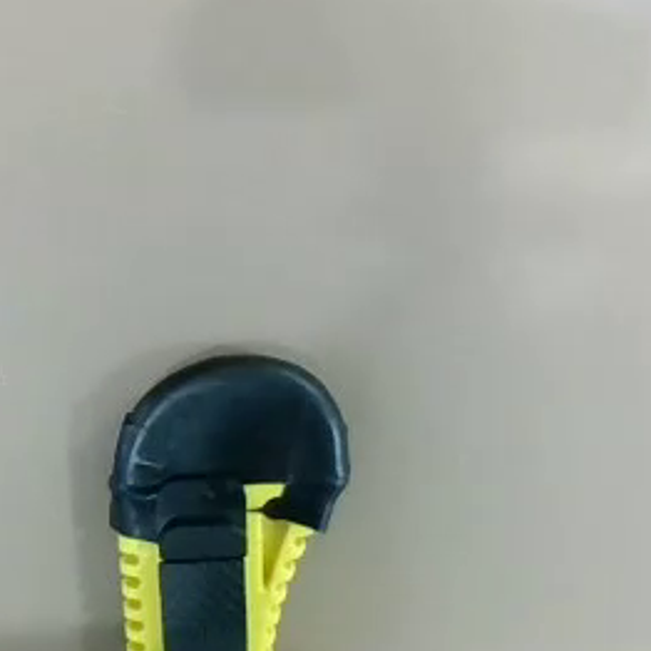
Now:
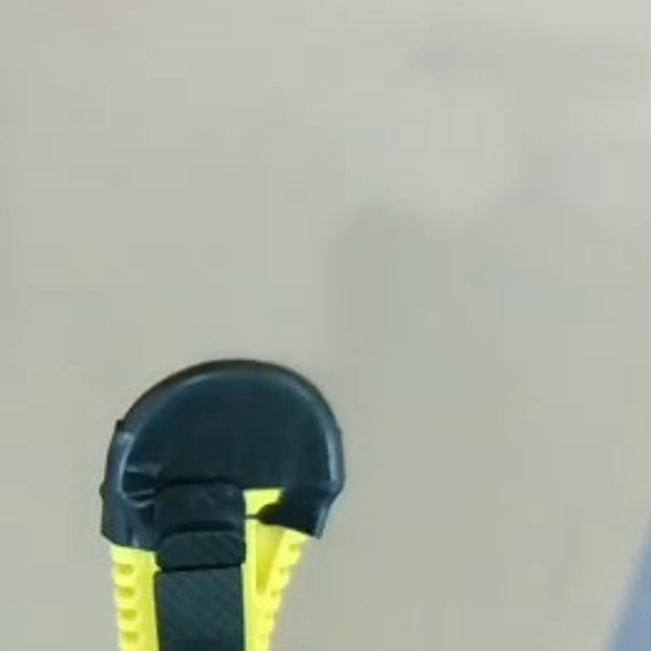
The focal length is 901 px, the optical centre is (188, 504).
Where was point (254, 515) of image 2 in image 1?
moved
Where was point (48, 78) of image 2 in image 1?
out of view
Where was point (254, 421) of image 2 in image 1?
moved
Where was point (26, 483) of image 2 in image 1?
out of view
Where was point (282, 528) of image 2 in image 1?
moved
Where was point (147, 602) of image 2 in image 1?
moved
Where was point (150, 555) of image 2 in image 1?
moved
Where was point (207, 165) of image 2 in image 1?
out of view
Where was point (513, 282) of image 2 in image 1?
out of view
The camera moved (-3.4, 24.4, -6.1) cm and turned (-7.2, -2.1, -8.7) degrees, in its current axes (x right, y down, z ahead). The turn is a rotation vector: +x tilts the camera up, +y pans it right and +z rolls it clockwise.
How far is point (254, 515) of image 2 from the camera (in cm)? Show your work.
Same point in image 1: it moved, so can't triangulate
Depth: about 12.9 cm
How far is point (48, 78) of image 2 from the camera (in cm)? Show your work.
Same point in image 1: out of view, so can't triangulate
Depth: about 27.4 cm
